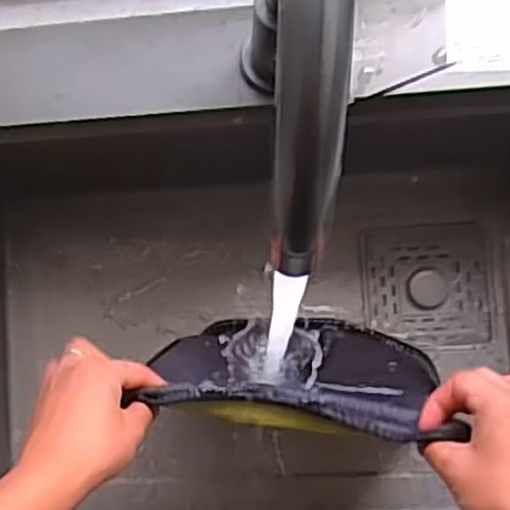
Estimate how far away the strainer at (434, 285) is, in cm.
74.6
